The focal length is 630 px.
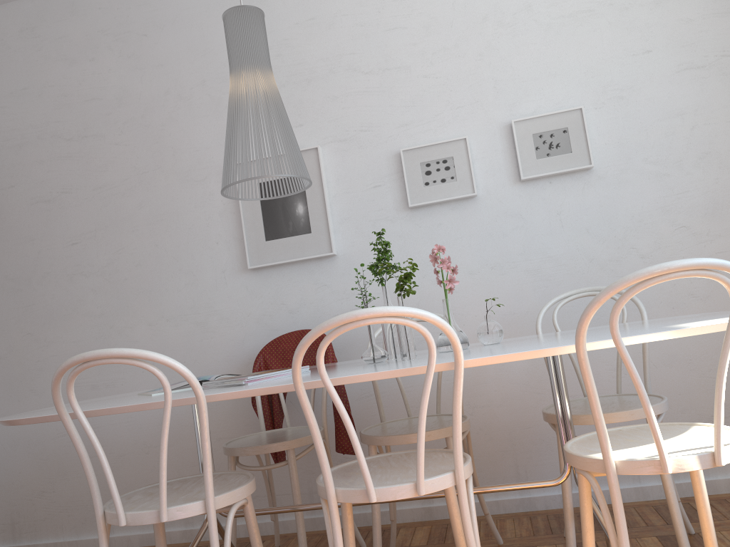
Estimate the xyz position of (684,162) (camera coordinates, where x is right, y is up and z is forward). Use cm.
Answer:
(137, 52, 272)

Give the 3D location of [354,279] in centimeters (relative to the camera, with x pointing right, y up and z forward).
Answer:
(-5, 2, 297)

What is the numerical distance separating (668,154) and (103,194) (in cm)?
270

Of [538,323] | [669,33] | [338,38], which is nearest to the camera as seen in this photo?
[538,323]

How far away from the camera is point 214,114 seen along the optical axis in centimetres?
314

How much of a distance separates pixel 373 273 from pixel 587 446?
2.69ft

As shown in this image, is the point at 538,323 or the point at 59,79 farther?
the point at 59,79

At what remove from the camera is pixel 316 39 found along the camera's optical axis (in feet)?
10.0

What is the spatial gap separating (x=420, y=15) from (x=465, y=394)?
178cm

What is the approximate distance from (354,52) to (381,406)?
5.52 feet

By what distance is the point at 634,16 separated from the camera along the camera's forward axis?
279cm

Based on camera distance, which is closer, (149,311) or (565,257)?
(565,257)

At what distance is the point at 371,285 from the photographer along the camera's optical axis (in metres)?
2.95

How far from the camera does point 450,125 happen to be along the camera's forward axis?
292 centimetres

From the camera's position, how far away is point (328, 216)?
116 inches

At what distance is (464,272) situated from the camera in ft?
9.42

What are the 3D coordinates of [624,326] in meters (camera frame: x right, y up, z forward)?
(0.80, -0.13, 1.94)

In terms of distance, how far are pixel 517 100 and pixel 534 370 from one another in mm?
1219

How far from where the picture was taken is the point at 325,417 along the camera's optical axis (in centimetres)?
259

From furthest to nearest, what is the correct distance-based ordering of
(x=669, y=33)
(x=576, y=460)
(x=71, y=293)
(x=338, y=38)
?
1. (x=71, y=293)
2. (x=338, y=38)
3. (x=669, y=33)
4. (x=576, y=460)

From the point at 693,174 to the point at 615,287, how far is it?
177 cm

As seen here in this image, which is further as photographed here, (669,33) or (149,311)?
(149,311)

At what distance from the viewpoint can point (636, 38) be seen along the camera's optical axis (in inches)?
109
